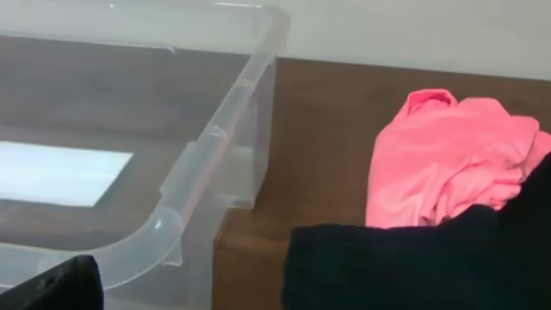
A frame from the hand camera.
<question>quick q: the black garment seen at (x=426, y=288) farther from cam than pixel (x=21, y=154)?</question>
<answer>No</answer>
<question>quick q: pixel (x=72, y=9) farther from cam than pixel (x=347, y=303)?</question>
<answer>Yes</answer>
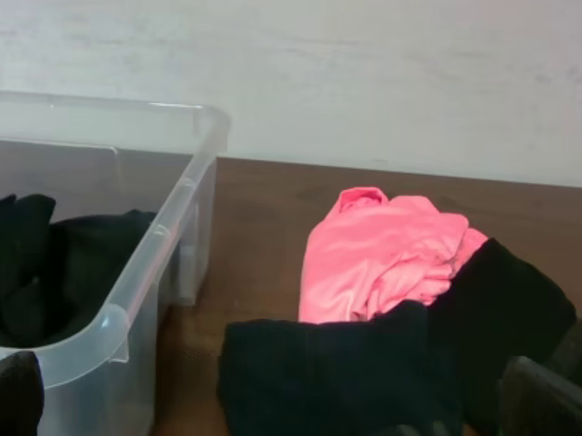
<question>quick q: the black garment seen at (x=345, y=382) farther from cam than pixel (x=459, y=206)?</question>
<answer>No</answer>
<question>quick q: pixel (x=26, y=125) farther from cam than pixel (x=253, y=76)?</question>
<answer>No</answer>
